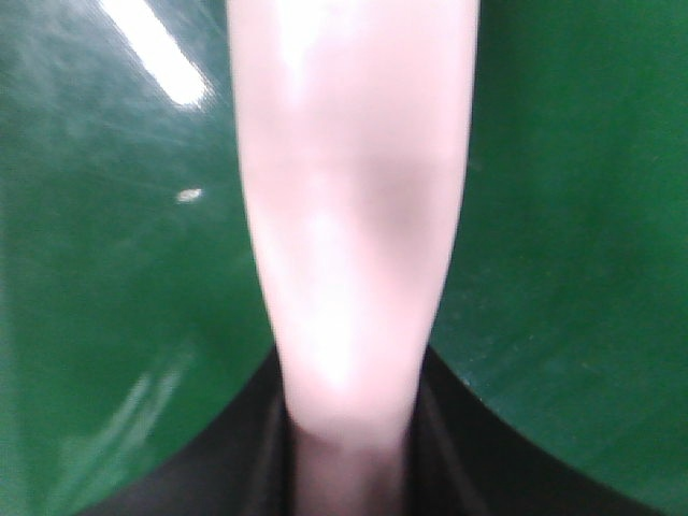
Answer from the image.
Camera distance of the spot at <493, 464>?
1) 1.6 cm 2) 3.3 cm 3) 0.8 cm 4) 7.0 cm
4
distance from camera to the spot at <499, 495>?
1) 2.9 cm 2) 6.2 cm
2
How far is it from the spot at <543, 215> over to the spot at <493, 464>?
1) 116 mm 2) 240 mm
1
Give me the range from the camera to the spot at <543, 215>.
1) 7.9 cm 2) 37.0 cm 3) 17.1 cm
3
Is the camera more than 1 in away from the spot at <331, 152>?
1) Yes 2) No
1
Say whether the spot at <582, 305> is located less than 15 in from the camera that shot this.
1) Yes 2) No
1
